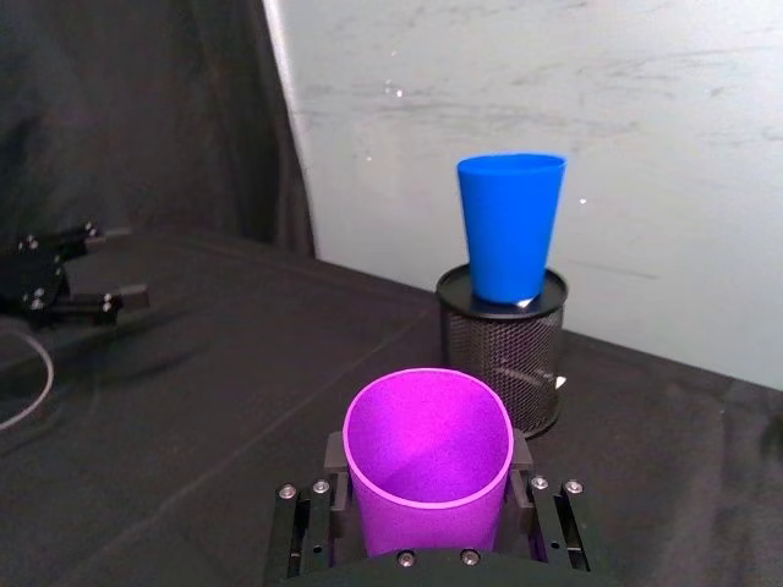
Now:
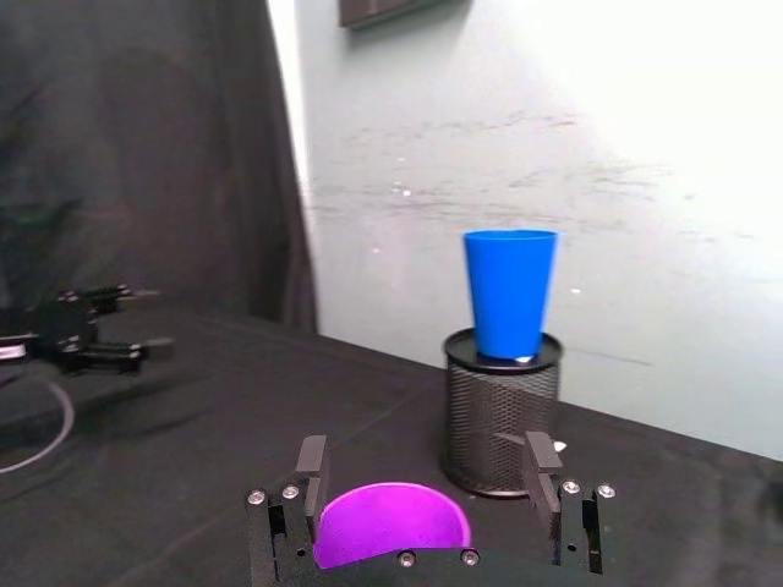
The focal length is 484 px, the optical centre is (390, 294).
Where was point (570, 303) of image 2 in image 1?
[577, 216]
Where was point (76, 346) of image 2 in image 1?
[42, 302]
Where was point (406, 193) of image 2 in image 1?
[399, 94]
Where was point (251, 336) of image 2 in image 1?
[241, 262]
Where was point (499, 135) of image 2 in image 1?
[503, 21]
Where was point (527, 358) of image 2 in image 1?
[529, 301]
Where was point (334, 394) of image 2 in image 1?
[328, 326]
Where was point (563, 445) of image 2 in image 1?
[563, 380]
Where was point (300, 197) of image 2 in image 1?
[285, 100]
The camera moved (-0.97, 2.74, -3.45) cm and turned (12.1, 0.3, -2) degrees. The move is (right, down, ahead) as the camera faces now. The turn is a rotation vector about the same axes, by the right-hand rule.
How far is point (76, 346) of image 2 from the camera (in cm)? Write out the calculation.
In image 1: (42, 302)
Lens distortion: small
With the camera's turn undone = (42, 302) rotated by (-12.1, -0.3, 2) degrees = (28, 394)
Disparity in x = 28 − 76 = -48 px
Pixels from centre = 28 − 390 = -362 px
Depth = (focal length × move right − pixels from centre × move ahead) / disparity = (484 × (-0.97) − (-362) × (-3.45)) / (-48) = (-469.48 − 1248.9) / (-48) = -1718.38 / (-48) = 35.8 cm
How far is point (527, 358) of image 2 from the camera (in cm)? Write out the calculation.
In image 1: (529, 301)
Lens distortion: small
With the camera's turn undone = (529, 301) rotated by (-12.1, -0.3, 2) degrees = (528, 410)
Disparity in y = 410 − 358 = 52 px
Pixels from centre = 410 − 294 = 116 px
Depth = (focal length × move down − pixels from centre × move ahead) / disparity = (484 × 2.74 − 116 × (-3.45)) / 52 = (1326.16 − (-400.2)) / 52 = 1726.36 / 52 = 33.2 cm
